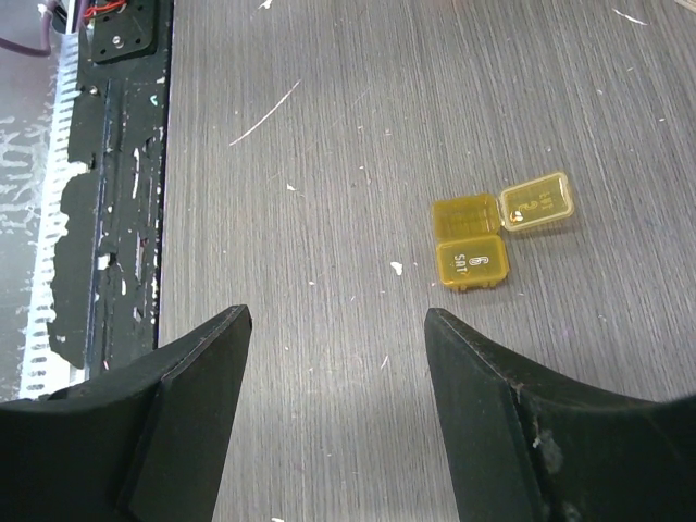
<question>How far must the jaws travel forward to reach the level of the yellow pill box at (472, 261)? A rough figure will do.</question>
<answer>9 cm</answer>
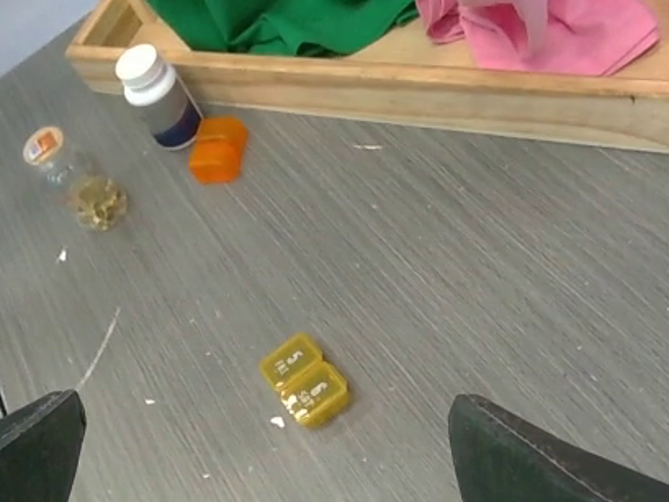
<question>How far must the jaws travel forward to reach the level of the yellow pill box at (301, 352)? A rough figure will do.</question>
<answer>19 cm</answer>
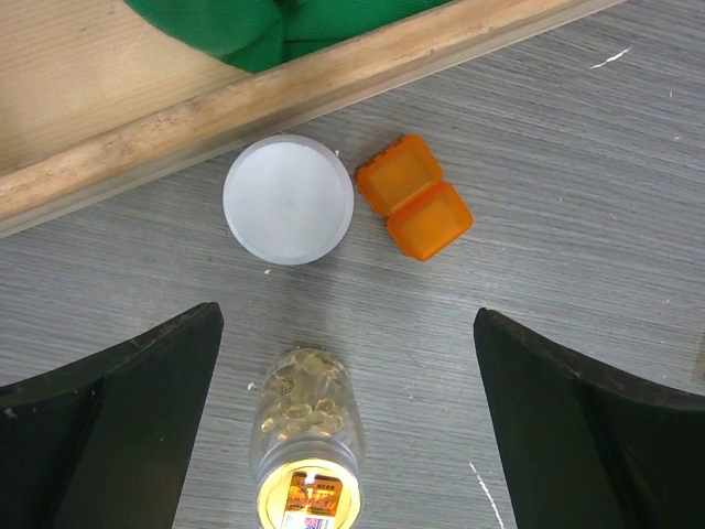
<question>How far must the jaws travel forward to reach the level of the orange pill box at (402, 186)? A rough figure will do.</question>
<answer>8 cm</answer>
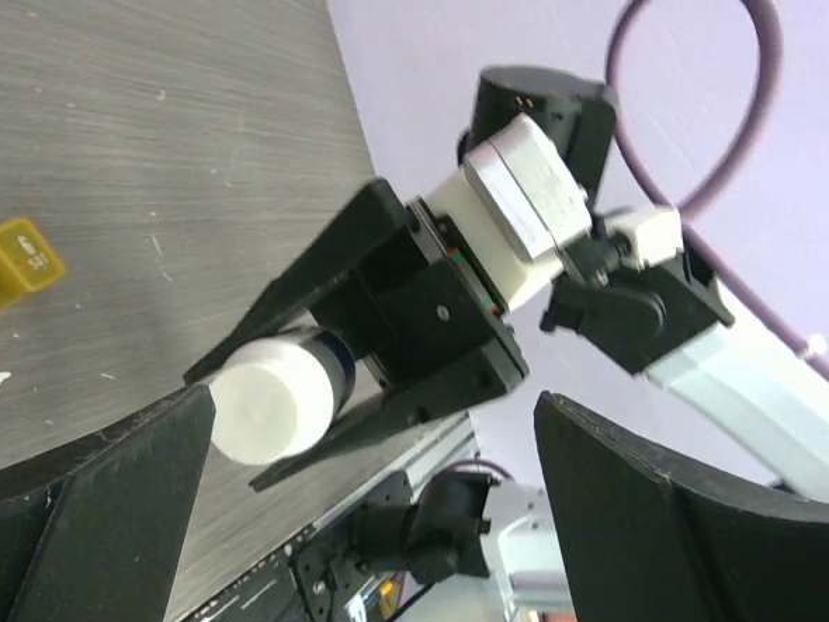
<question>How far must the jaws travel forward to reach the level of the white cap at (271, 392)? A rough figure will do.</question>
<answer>3 cm</answer>
